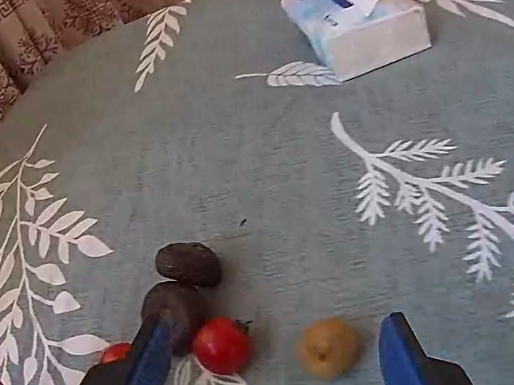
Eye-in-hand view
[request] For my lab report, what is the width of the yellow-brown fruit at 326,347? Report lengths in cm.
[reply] 3.0
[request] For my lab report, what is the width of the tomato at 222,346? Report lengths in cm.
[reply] 3.1
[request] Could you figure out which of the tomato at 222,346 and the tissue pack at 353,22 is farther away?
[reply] tissue pack
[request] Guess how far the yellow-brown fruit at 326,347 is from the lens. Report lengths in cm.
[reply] 19.5
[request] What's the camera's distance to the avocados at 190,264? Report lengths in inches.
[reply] 9.6
